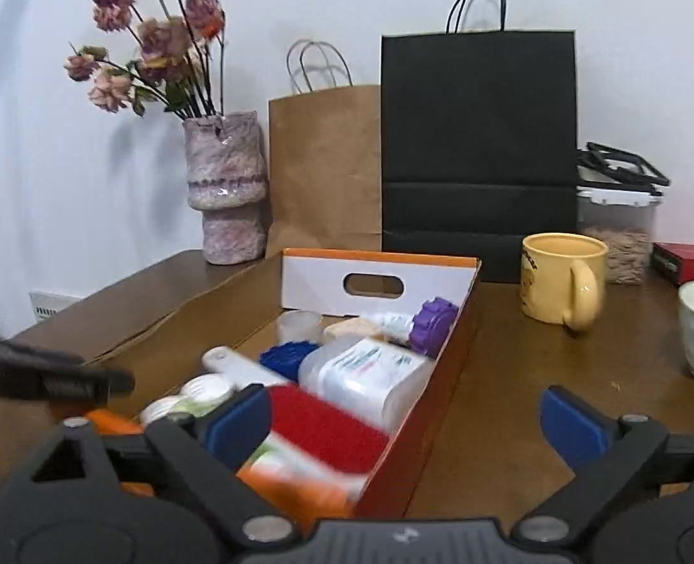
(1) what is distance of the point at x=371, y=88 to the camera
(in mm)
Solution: 633 millimeters from the camera.
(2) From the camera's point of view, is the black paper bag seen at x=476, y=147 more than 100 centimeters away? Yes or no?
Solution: no
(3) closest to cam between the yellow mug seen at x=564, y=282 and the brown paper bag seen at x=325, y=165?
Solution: The yellow mug, I think.
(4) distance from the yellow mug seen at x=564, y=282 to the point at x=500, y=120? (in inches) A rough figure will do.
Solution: Around 9 inches.
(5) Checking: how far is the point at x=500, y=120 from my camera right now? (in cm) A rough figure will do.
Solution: Roughly 53 centimeters from the viewpoint.
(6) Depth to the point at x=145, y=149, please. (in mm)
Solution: Approximately 900 millimeters.
